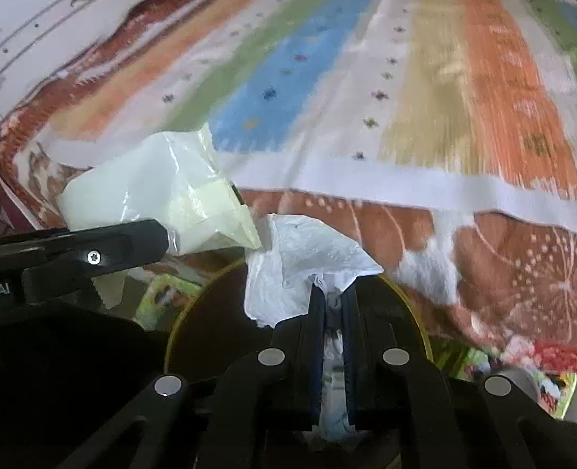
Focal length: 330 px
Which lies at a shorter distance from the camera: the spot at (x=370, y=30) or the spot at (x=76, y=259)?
spot at (x=76, y=259)
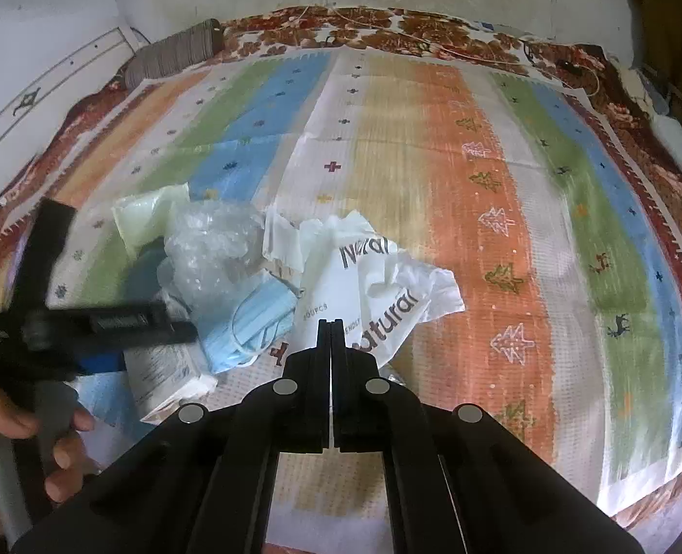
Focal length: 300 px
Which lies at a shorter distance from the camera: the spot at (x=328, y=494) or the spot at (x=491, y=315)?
spot at (x=328, y=494)
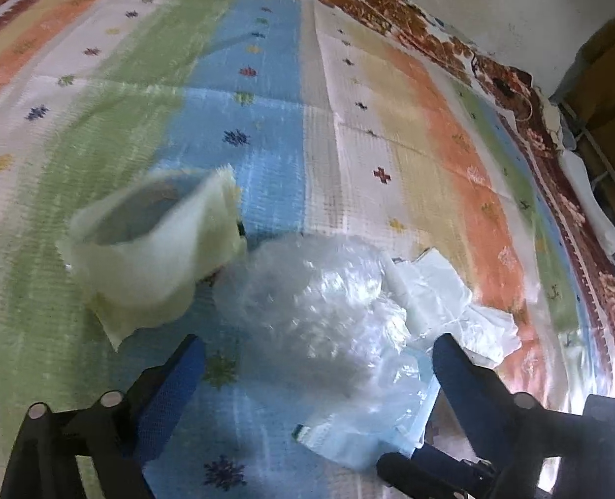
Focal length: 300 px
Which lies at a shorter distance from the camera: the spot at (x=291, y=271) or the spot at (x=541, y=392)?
spot at (x=291, y=271)
